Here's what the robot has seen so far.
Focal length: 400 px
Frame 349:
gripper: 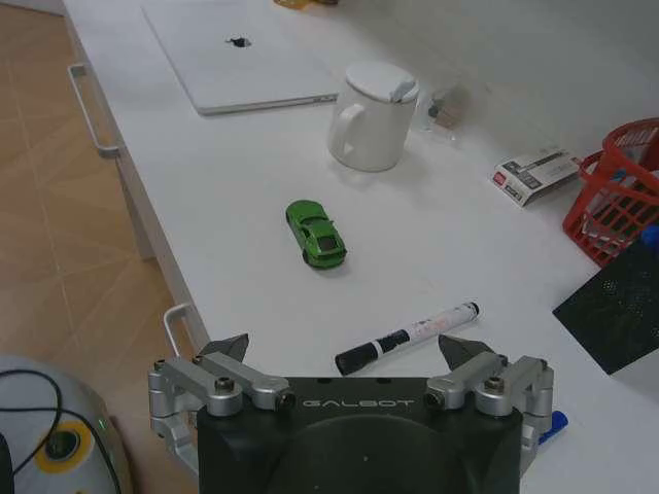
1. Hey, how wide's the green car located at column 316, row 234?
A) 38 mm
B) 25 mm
A)
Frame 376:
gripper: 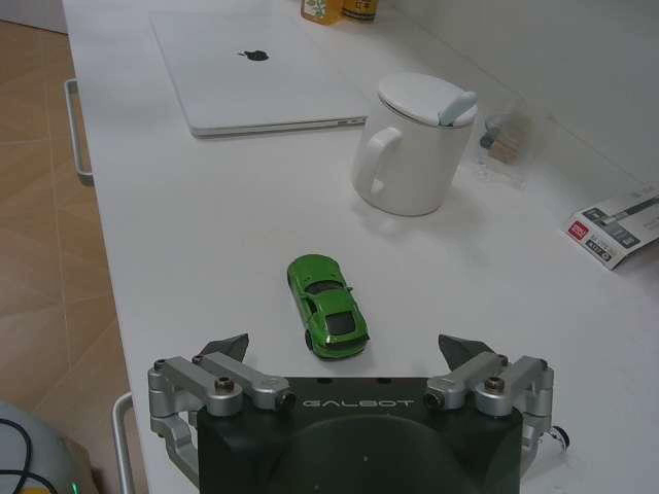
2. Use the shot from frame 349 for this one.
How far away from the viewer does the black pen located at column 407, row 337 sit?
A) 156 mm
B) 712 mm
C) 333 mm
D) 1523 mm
C)
